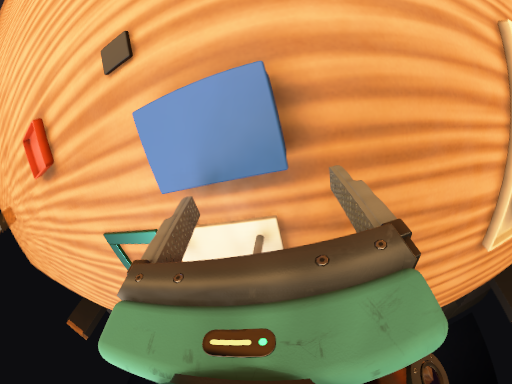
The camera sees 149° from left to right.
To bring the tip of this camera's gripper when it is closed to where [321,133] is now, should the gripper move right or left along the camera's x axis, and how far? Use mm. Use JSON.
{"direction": "right", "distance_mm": 60}

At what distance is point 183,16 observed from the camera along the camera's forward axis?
134 mm

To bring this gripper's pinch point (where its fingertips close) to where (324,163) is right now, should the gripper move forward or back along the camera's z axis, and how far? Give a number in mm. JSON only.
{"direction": "forward", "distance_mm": 36}

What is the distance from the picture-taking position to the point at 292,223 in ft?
0.74

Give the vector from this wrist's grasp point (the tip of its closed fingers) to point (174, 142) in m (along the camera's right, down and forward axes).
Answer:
(-0.076, -0.044, 0.006)

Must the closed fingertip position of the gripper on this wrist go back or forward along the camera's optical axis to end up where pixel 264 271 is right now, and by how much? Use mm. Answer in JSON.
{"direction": "back", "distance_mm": 94}

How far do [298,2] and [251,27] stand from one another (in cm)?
5.4

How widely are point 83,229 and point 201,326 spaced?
0.48m

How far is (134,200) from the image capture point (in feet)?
0.82

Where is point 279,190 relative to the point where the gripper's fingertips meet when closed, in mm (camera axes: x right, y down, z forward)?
(22, -2, 57)

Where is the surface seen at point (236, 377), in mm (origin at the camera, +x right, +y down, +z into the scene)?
(-4, 42, 30)

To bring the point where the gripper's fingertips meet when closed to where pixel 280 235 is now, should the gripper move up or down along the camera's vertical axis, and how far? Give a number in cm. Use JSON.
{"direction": "down", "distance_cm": 5.2}

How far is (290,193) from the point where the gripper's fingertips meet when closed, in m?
0.07

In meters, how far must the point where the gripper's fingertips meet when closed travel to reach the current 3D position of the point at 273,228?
0.08

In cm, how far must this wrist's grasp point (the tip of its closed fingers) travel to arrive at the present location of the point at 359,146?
11.4

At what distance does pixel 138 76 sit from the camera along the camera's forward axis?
16.9cm

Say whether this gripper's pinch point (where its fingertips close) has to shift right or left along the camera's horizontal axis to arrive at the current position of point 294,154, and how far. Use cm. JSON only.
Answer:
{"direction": "right", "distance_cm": 3.5}

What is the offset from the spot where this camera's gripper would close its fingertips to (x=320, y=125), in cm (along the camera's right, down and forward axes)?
(5.8, -6.4, 2.0)

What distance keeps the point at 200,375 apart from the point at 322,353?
2.9 centimetres

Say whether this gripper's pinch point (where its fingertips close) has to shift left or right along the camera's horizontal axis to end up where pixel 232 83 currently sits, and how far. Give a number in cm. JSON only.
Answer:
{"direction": "left", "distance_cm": 2.1}
